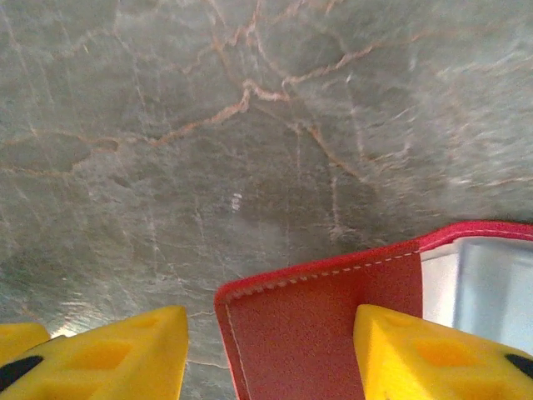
How do I reposition the tool tip sideways and up or down so it's aimed at the grey sleeve at (x=491, y=284)? (in millimeters) -> 70 mm right and 3 mm up, roughly.
if the hand moves 27 mm straight ahead, does it still fall short of the grey sleeve at (x=491, y=284)
Yes or no? -> no
